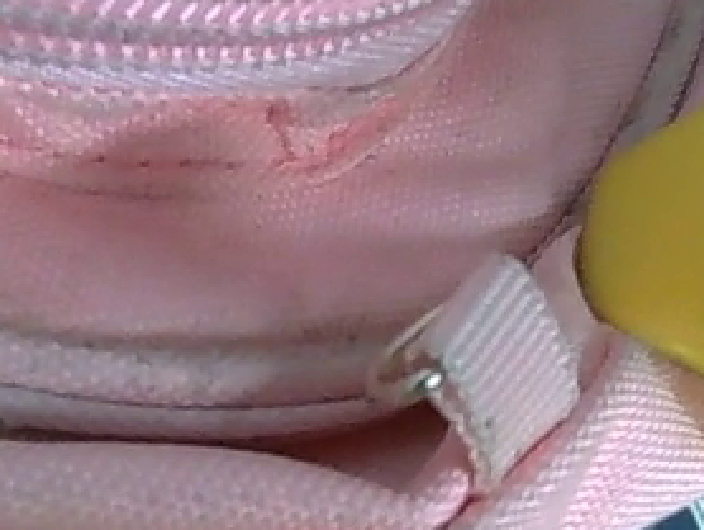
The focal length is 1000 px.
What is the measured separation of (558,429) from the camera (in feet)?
0.255

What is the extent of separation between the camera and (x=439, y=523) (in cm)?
7.4

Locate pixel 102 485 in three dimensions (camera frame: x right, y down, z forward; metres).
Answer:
(-0.019, 0.016, 0.072)

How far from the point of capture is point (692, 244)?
3.14 inches

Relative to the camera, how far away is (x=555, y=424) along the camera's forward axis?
0.255 feet

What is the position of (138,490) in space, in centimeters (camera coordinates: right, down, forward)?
(-1.6, 1.7, 7.2)

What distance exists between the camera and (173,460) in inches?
2.95

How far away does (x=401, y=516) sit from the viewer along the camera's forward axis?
73 millimetres

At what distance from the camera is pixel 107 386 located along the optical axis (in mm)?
77

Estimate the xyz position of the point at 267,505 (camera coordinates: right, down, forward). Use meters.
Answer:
(-0.006, 0.018, 0.073)

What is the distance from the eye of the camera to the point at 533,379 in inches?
2.99

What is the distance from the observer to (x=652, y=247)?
0.083m
